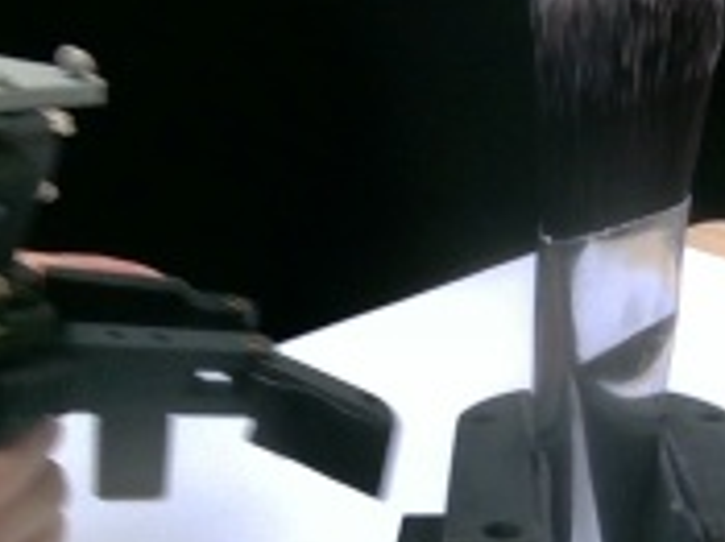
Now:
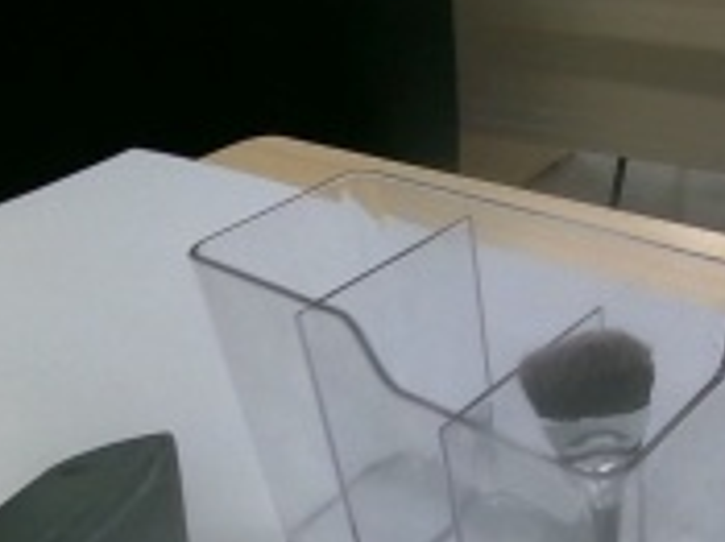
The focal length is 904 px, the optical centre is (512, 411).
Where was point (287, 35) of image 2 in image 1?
[712, 118]
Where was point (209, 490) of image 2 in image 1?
out of view
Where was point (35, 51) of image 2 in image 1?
[503, 125]
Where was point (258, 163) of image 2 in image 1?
out of view
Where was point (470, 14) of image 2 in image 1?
out of view
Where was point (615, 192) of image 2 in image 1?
out of view
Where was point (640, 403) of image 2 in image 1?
out of view
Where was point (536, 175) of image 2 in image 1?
out of view
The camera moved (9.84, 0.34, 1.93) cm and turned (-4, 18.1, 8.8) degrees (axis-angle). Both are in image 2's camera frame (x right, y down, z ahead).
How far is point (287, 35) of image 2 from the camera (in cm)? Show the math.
Same point in image 1: (712, 118)
Lens distortion: small
Without the rotation = (712, 118) rotated by (4, -18.1, -8.8) degrees = (373, 45)
Parallax in x = 373 - 287 = 86 px
Pixels from centre = 373 - 512 = -139 px
Depth = (focal length * move right - pixels from centre * move ahead) / parallax = (904 * 9.84 - (-139) * 1.93) / 86 = (8895.36 - (-268.27)) / 86 = 9163.63 / 86 = 106.6 cm
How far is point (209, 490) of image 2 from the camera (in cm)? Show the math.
Same point in image 1: out of view, so can't triangulate
Depth ≈ 30.3 cm
